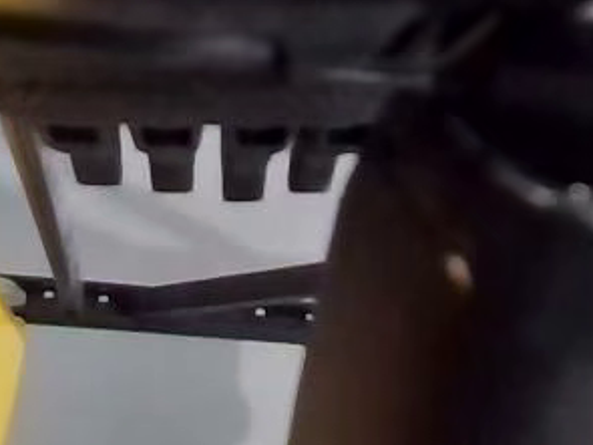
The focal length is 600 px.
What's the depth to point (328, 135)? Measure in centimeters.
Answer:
9 centimeters
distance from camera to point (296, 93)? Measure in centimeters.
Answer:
6 centimeters
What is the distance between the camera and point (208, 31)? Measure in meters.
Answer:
0.05 meters
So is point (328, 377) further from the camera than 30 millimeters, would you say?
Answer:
yes
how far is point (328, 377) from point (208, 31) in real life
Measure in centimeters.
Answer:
4 centimeters
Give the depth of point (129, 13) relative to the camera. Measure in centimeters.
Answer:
5 centimeters
